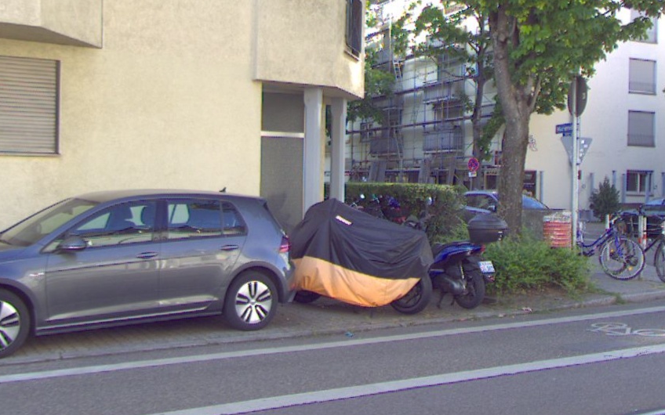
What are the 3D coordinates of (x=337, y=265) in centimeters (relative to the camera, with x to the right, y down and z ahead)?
(6, 67, 936)

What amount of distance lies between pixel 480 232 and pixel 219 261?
129 inches

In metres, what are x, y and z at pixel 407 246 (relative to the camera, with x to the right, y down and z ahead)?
(0.89, 0.44, 9.21)

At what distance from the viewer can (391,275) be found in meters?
9.14

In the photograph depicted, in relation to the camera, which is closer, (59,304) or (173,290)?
(59,304)

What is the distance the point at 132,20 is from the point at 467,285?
6010 mm

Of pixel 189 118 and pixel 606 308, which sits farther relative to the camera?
pixel 189 118

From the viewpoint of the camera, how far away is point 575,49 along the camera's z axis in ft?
35.1

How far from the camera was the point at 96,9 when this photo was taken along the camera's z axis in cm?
1088

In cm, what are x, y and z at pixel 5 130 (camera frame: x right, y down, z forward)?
(-443, -101, 1040)

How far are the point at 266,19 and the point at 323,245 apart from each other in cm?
431

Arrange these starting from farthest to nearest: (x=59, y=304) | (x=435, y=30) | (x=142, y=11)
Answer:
(x=435, y=30), (x=142, y=11), (x=59, y=304)

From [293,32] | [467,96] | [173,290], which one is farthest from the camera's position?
[467,96]

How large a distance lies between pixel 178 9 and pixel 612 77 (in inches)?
1367

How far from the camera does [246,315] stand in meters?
8.42

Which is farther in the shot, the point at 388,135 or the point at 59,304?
the point at 388,135

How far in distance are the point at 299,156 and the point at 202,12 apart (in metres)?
2.79

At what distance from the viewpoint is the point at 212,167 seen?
11948 mm

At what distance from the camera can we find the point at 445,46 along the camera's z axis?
123ft

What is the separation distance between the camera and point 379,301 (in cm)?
1002

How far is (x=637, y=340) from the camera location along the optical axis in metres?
7.73

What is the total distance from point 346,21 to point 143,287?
7.41m

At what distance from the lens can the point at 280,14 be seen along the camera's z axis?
12.2 meters
